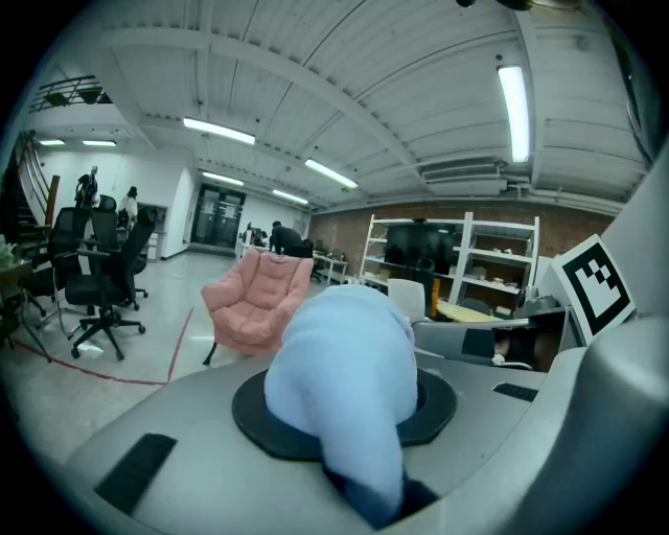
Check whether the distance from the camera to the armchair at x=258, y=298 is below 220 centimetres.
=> yes
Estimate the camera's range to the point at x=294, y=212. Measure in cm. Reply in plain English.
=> In camera coordinates, the point at x=294, y=212 has a depth of 606.4 centimetres.
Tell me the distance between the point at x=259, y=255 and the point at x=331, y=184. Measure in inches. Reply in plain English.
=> The segment joining the point at x=259, y=255 and the point at x=331, y=184 has a length of 148.2 inches.
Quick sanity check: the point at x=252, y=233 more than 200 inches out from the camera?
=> no
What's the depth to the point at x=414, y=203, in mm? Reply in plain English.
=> The distance between the lens and the point at x=414, y=203 is 3338 millimetres.
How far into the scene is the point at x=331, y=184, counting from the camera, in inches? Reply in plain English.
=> The camera is separated from the point at x=331, y=184 by 169.2 inches.
